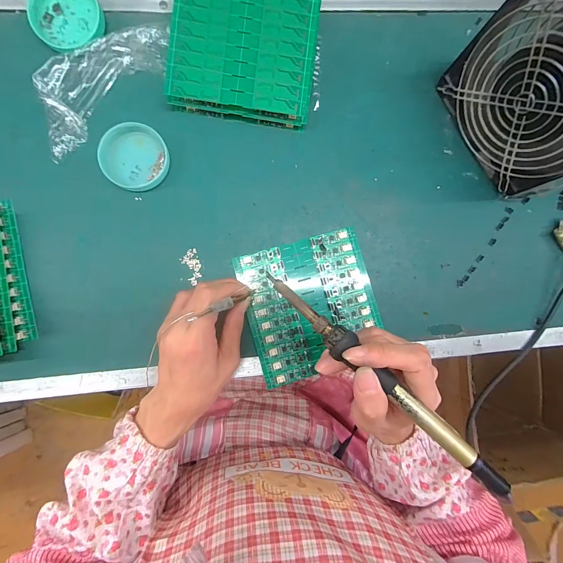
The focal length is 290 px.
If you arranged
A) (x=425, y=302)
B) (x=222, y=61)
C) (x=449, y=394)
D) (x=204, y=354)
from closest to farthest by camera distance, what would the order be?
(x=204, y=354) → (x=222, y=61) → (x=425, y=302) → (x=449, y=394)

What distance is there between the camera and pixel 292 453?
0.322 meters

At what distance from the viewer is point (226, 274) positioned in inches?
11.98

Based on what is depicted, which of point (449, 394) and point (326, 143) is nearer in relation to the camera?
point (326, 143)

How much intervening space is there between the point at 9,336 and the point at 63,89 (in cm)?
24.7

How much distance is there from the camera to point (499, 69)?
0.853 feet

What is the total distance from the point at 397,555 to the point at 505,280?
287 mm

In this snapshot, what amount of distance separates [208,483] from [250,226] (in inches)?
10.30

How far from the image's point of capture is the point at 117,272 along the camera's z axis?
11.84 inches

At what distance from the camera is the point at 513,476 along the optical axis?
68.2 centimetres

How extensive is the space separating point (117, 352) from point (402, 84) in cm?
42.2

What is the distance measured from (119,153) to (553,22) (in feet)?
1.239

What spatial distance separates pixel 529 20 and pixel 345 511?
0.423 m

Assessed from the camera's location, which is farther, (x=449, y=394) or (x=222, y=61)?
(x=449, y=394)

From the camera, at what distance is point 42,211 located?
0.959ft

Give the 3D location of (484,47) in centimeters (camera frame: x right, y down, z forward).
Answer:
(18.2, -21.0, 26.1)

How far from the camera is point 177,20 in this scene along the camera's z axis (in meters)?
0.274

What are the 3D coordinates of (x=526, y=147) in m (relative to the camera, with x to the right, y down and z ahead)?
(0.229, -0.125, 0.273)

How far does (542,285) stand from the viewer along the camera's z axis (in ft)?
1.089

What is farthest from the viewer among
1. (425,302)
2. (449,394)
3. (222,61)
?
(449,394)

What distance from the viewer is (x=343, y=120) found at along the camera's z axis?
1.043 feet

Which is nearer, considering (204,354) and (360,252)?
(204,354)

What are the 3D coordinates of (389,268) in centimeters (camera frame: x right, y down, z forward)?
(11.9, -1.5, 32.0)
